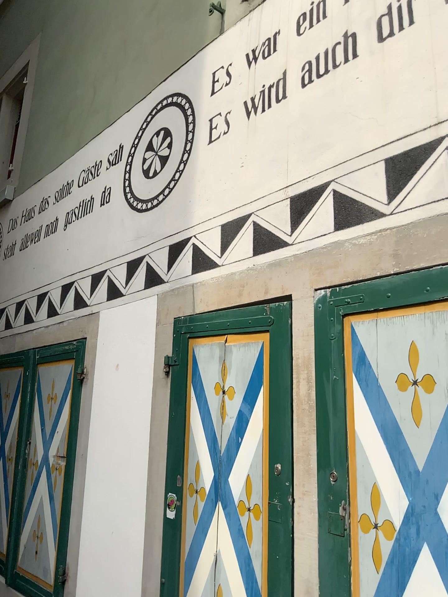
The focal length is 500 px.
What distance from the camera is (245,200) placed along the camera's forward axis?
7.09ft

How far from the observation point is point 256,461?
187 cm

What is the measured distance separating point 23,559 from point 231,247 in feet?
8.24

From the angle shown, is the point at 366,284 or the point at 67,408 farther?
the point at 67,408

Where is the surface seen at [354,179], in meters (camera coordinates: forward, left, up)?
(1.74, -0.46, 0.39)

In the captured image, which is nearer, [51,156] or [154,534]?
[154,534]

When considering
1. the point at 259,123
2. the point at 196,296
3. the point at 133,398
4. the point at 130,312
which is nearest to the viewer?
the point at 259,123

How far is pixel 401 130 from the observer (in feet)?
5.31

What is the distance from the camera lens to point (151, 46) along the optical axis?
3184 millimetres

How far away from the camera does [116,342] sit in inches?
110

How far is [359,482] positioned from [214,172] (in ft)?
4.95

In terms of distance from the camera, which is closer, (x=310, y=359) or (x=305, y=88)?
(x=310, y=359)

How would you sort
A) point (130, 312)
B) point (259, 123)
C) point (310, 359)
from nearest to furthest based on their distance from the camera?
1. point (310, 359)
2. point (259, 123)
3. point (130, 312)

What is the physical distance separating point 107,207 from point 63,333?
920mm

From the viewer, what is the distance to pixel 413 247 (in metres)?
1.54

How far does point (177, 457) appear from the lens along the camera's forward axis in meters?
2.29

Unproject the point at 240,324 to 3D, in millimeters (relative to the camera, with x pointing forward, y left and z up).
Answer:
(2053, -71, -132)

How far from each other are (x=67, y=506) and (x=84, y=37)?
143 inches

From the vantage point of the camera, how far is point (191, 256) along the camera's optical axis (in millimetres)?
2396

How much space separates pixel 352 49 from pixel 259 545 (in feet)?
6.08

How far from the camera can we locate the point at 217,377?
2.12 m

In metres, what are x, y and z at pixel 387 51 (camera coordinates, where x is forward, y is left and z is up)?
(1.72, -0.57, 0.83)

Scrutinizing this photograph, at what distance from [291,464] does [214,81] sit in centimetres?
187
